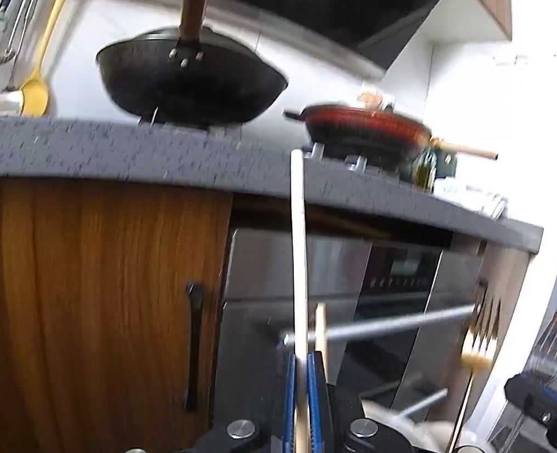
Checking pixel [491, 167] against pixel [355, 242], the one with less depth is pixel [355, 242].
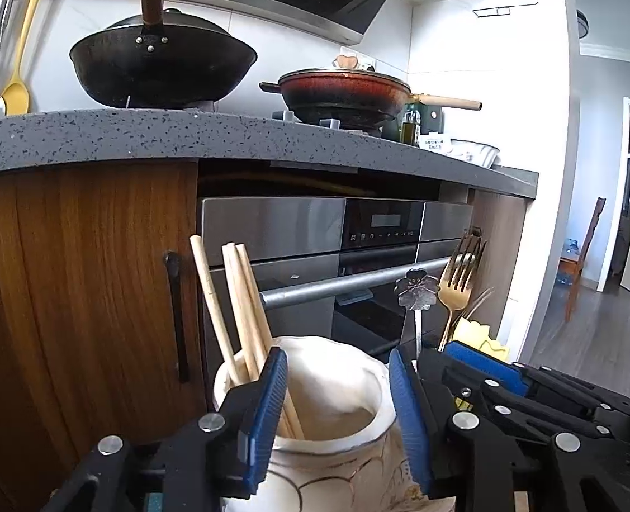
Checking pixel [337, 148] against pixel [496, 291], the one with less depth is pixel [337, 148].
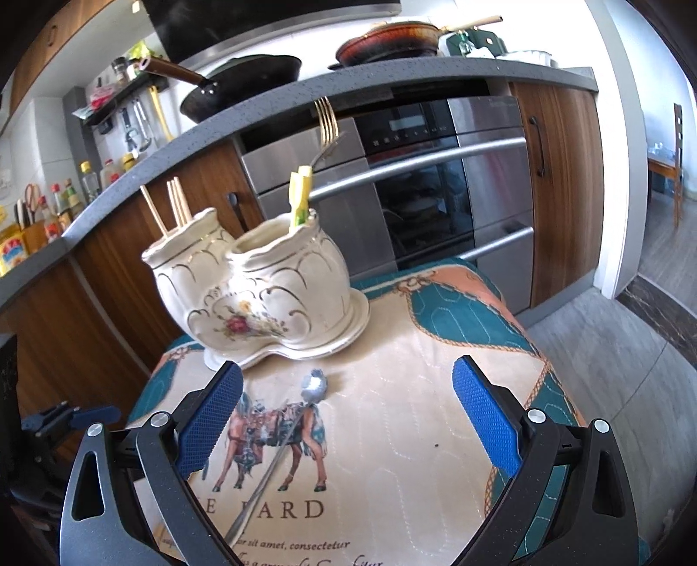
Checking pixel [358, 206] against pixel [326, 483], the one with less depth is pixel [326, 483].
